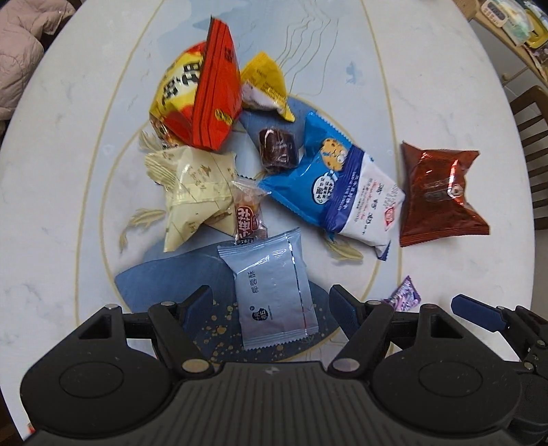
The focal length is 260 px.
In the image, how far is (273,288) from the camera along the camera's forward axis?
181mm

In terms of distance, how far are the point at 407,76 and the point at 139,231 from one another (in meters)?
0.343

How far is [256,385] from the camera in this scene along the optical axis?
0.178 ft

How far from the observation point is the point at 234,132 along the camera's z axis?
8.34 inches

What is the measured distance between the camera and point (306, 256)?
0.206 metres

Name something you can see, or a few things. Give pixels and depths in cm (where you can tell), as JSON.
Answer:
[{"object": "cream packet", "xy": [192, 185], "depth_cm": 14.6}, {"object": "wooden chair", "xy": [533, 123]}, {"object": "brown foil bag", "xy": [441, 191], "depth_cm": 17.4}, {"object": "marbled table", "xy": [51, 178]}, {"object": "grey-blue sachet", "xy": [274, 292], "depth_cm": 18.2}]

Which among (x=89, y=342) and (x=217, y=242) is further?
(x=217, y=242)

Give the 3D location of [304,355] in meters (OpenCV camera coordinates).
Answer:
(0.028, 0.105, 0.196)

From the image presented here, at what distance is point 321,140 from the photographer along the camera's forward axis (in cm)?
18.2

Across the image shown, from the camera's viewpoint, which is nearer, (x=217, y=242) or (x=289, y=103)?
(x=217, y=242)

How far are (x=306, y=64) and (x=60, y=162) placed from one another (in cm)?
27.7

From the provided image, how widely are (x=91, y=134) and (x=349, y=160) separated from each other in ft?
0.789

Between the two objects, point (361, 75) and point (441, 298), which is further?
point (361, 75)

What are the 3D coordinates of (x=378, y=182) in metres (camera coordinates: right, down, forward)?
(0.082, -0.036, 0.182)

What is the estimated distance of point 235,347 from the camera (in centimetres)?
19.0

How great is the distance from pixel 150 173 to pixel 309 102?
0.536 ft

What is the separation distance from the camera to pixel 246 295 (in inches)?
7.02

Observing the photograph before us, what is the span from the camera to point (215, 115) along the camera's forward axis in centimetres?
14.2
